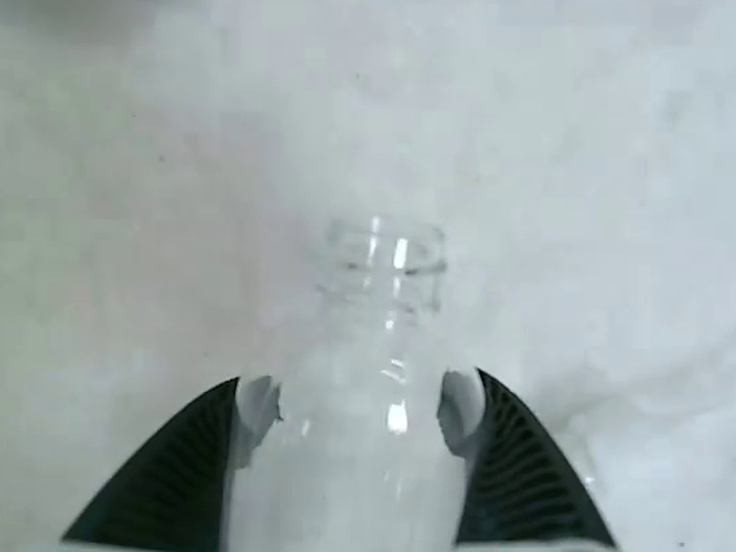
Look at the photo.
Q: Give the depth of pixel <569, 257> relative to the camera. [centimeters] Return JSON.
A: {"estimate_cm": 16.2}
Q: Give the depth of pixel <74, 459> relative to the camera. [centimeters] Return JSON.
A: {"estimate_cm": 16.8}
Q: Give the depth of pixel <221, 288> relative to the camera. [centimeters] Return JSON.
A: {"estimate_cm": 16.3}
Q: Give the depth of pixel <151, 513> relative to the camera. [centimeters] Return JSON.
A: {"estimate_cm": 8.5}
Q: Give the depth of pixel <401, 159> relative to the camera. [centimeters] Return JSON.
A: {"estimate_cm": 15.9}
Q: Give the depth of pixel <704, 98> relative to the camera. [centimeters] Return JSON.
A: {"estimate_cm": 15.7}
